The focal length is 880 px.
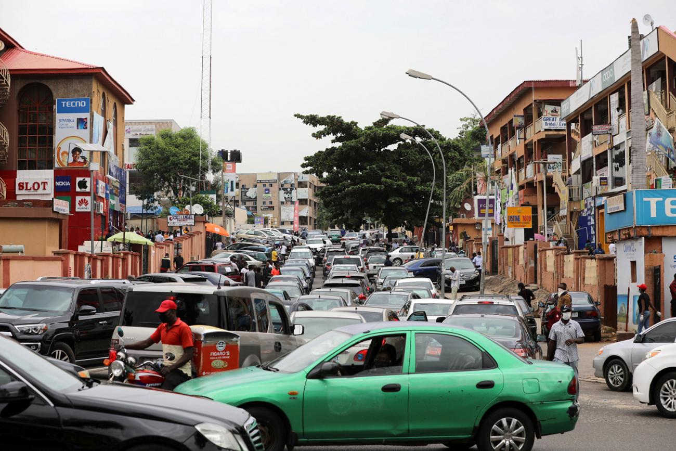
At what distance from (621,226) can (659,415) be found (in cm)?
1477

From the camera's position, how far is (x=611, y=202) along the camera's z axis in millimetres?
28469

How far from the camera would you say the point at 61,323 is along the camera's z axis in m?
15.3

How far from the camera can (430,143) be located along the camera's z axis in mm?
63281

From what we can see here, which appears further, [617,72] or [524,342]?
[617,72]

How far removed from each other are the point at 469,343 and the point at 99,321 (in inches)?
365

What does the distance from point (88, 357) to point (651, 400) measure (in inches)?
383

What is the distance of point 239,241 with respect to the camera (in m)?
70.3

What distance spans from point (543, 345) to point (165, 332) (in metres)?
19.0

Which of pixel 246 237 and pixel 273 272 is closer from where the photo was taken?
pixel 273 272

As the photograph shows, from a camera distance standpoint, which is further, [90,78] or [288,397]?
[90,78]

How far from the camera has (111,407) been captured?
5.99 m

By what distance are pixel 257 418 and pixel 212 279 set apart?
20.5 m

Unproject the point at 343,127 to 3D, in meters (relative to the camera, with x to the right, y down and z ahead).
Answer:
(0.44, -7.12, 63.78)

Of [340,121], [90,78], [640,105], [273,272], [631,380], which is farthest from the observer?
[340,121]

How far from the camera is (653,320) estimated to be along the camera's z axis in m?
25.4

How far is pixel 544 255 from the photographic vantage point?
41.5 m

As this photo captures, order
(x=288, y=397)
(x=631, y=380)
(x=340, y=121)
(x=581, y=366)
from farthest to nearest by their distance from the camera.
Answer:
(x=340, y=121) → (x=581, y=366) → (x=631, y=380) → (x=288, y=397)

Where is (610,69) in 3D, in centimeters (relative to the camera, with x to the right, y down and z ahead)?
(1372, -787, 4416)

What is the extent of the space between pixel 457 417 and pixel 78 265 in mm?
26206

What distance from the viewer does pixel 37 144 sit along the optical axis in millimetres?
51312

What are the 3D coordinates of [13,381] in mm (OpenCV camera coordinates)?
(-2155, 1037, 5820)

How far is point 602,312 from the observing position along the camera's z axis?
3042 centimetres
